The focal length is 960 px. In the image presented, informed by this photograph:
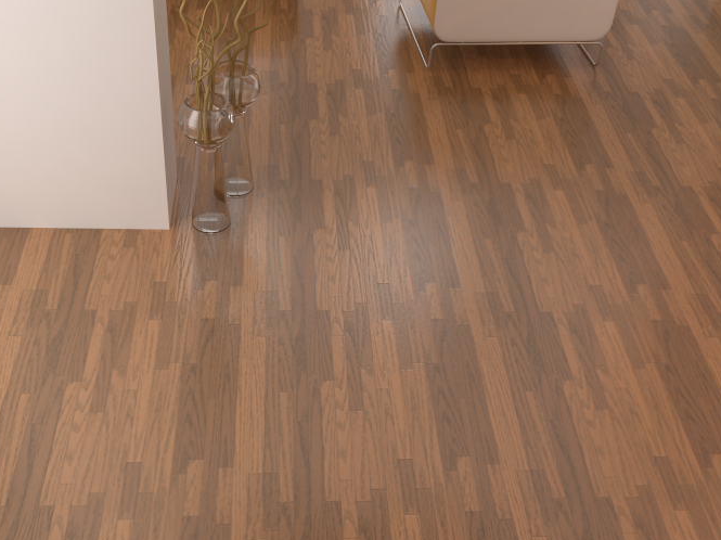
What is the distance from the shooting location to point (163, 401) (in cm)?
302

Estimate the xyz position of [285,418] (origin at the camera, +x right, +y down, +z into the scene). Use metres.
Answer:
(-0.23, 0.46, 3.01)

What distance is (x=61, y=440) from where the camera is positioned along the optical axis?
2.88 meters

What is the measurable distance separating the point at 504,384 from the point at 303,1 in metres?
2.91

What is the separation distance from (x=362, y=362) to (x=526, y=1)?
2.24 meters

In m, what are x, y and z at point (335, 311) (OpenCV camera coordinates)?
(-0.09, 0.15, 3.39)

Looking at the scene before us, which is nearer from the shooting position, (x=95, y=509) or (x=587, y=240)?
(x=95, y=509)

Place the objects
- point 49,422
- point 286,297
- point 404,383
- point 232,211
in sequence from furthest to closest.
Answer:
point 232,211 → point 286,297 → point 404,383 → point 49,422

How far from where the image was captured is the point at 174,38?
4.84 meters

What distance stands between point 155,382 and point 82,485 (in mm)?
429

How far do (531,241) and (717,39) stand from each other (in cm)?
230

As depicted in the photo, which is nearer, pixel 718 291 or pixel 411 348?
pixel 411 348

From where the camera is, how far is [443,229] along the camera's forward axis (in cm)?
379

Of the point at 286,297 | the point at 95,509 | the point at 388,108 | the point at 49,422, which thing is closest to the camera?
the point at 95,509

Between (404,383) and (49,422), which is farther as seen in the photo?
(404,383)

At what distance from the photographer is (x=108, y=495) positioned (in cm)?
275

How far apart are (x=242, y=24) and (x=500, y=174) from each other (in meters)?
1.32

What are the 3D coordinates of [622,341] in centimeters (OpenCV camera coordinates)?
(92, 25, 337)

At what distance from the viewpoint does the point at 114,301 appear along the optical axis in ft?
11.0

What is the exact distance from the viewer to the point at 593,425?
10.1 feet

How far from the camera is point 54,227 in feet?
11.9

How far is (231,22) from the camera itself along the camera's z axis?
5024 millimetres

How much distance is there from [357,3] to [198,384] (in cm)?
292
